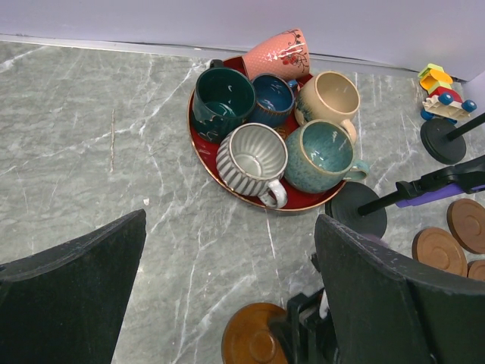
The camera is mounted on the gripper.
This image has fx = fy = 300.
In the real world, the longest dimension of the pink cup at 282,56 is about 106 millimetres.
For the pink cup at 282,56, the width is 69 millimetres.
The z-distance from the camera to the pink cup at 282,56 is 485 millimetres.
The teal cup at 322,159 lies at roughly 495 millimetres from the camera.
